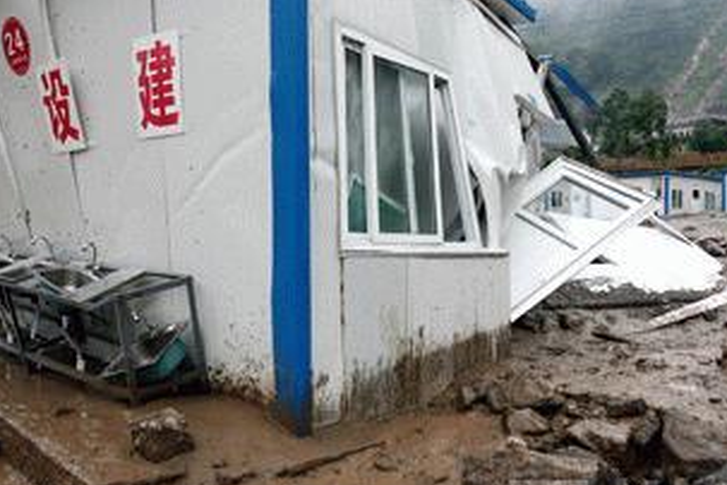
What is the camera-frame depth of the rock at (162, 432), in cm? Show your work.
Edges: (131, 447), (188, 424)
Actual size across the view ~ 27.5 cm
Apparent size = sqrt((188 - 131)**2 + (447 - 424)**2) = 61 px
Focal length ~ 650 px
Depth = focal length * actual size / apparent size = 650 * 27.5 / 61 = 293.0 cm
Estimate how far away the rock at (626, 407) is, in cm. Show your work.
Edges: (603, 406), (649, 406)
Actual size across the view ~ 21.5 cm
Apparent size = 649 - 603 = 46 px
Depth = focal length * actual size / apparent size = 650 * 21.5 / 46 = 303.8 cm
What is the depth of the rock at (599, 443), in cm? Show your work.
Edges: (566, 431), (629, 442)
Actual size across the view ~ 27.8 cm
Apparent size = sqrt((629 - 566)**2 + (442 - 431)**2) = 64 px
Depth = focal length * actual size / apparent size = 650 * 27.8 / 64 = 282.3 cm
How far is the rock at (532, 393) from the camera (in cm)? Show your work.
Edges: (507, 390), (564, 400)
Actual size across the view ~ 29.9 cm
Apparent size = sqrt((564 - 507)**2 + (400 - 390)**2) = 58 px
Depth = focal length * actual size / apparent size = 650 * 29.9 / 58 = 335.1 cm
